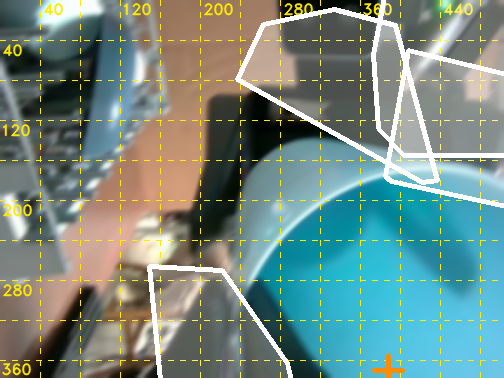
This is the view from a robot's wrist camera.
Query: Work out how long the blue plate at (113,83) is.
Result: ~0.170m
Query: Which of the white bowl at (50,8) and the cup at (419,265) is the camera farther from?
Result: The white bowl
